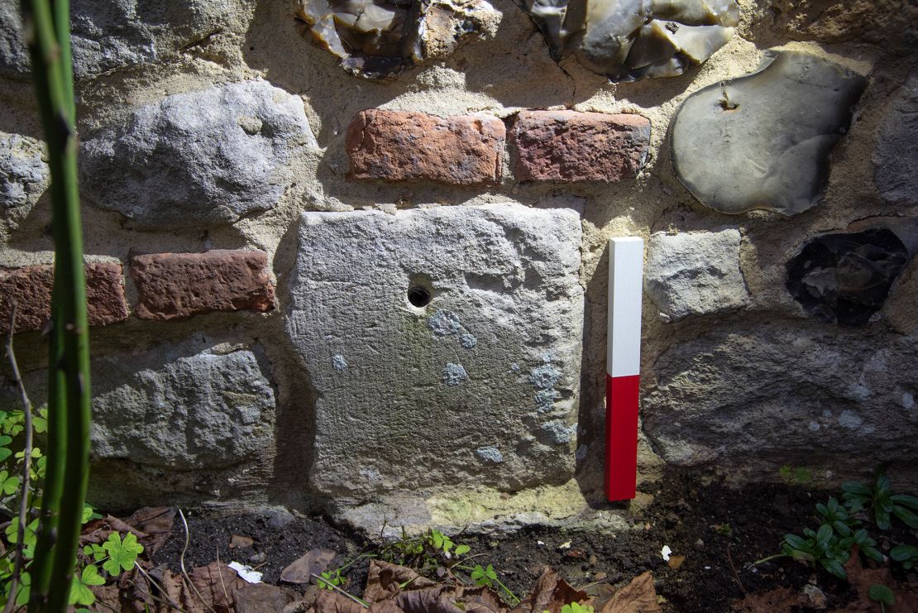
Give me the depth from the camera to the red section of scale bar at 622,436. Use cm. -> roughly 82.9 cm
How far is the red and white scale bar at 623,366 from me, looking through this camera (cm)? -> roughly 81.6 cm
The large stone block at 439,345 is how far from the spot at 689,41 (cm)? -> roughly 28.9 cm
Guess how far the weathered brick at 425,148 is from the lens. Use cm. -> roughly 76.1 cm
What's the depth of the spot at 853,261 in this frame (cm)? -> roughly 79.9 cm
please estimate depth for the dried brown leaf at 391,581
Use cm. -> roughly 78.0 cm
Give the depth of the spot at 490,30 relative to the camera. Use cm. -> roughly 76.1 cm
